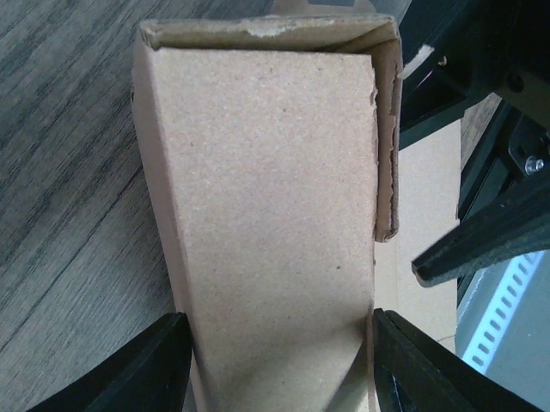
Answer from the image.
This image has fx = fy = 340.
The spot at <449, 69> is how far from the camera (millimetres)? ~127 mm
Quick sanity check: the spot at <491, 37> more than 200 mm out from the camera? no
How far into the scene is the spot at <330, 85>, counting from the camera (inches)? ~2.7 in
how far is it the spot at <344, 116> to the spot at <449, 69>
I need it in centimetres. ~8.3 cm
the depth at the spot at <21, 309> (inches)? ~5.5 in
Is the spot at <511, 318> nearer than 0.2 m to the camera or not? no
